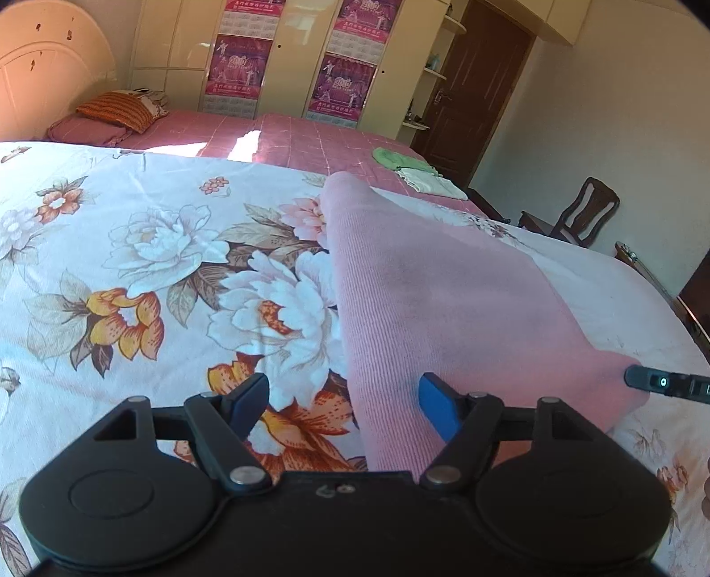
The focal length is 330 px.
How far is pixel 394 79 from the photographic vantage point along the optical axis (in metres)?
2.093

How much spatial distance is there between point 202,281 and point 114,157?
0.253 m

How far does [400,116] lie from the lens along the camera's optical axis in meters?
2.311

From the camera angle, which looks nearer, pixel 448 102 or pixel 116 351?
pixel 116 351

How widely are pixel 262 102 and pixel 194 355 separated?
234.5 cm

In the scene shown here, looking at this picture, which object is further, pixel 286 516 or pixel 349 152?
pixel 349 152

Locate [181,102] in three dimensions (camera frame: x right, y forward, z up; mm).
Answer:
(-1190, 1823, 1307)

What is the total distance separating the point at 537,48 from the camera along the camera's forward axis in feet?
7.591

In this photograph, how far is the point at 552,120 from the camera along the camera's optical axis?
7.596 feet

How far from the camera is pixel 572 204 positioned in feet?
7.180

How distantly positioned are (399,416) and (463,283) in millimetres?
130

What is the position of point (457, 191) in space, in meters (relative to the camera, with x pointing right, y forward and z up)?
(0.456, 1.392, 0.433)

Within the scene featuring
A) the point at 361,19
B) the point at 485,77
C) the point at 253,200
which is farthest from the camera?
the point at 485,77

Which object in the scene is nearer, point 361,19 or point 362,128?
point 361,19

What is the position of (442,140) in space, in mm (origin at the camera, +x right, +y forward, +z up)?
(850, 2933, 1436)

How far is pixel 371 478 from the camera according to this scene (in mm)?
59

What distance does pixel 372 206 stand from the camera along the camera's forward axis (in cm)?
25.7

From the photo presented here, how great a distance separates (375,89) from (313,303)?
94.53 inches

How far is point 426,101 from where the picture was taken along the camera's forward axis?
2.636 m

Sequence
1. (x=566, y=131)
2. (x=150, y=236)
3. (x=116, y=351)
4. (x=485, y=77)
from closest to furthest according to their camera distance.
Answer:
(x=116, y=351), (x=150, y=236), (x=566, y=131), (x=485, y=77)

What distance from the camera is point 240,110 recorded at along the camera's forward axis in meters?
1.999

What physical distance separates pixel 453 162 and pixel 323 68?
170.8cm

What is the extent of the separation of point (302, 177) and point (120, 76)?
2125mm
